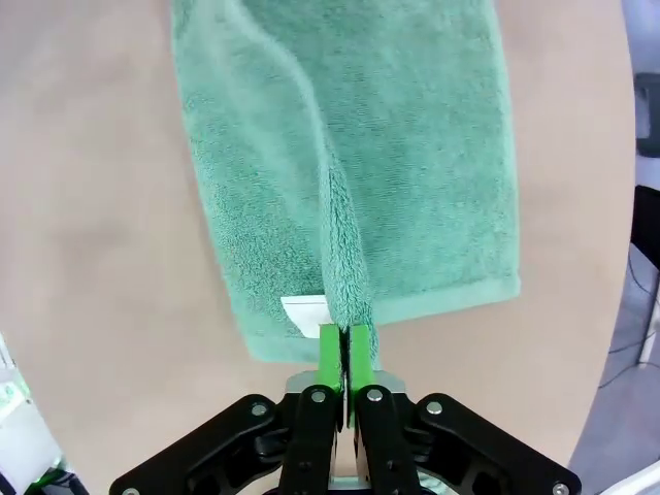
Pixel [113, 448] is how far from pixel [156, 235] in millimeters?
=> approximately 250 mm
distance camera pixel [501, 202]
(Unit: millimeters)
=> approximately 240 mm
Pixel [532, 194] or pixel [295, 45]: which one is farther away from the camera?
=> pixel [532, 194]
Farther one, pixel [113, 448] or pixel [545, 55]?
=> pixel [113, 448]
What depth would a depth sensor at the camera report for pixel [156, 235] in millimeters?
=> approximately 246 mm
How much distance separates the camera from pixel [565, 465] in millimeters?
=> approximately 331 mm
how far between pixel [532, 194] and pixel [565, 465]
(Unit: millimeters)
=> approximately 334 mm
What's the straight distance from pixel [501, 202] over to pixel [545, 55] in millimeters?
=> approximately 116 mm
